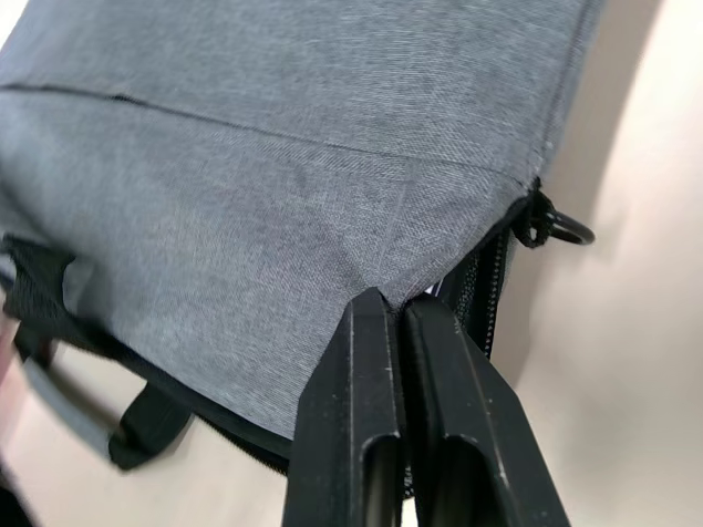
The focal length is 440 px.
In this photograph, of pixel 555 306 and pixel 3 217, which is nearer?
pixel 555 306

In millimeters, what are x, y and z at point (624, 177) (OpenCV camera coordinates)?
(67, -21, 104)

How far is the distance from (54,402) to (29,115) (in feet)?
0.473

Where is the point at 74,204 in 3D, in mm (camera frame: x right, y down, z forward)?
(-116, -25, 178)

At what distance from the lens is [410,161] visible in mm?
100

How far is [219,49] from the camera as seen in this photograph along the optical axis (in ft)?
0.464

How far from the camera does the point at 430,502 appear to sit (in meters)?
0.061

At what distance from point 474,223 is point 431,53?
45mm

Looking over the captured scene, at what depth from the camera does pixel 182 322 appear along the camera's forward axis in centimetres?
13.5

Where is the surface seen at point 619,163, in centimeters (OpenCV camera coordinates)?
(6.6, -2.5, 10.4)

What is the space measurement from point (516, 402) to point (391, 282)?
3.7 cm

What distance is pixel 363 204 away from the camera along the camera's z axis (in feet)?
0.341

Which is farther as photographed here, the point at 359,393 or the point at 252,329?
the point at 252,329

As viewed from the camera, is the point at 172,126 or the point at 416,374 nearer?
the point at 416,374

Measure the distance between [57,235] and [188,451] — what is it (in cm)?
10.9

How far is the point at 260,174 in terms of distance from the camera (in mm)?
124

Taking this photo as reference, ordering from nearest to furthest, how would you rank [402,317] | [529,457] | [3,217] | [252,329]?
[529,457] < [402,317] < [252,329] < [3,217]

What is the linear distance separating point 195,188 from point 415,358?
0.326 feet

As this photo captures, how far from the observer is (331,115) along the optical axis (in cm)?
11.5

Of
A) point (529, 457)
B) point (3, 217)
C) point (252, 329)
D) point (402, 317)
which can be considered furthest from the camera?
point (3, 217)

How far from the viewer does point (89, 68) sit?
0.182 m

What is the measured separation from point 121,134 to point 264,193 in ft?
0.272

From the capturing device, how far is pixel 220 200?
131 millimetres
